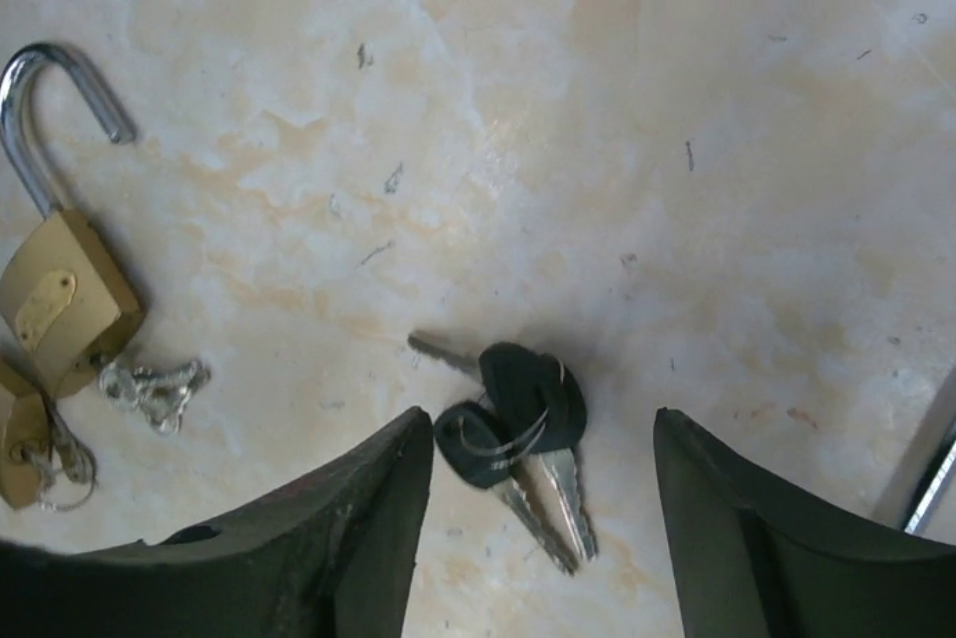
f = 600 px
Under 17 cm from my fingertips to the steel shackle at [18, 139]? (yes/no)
No.
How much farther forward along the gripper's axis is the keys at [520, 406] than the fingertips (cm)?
Approximately 1.0 cm.
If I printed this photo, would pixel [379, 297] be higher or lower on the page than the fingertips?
Higher.
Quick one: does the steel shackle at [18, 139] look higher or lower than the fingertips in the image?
Higher.
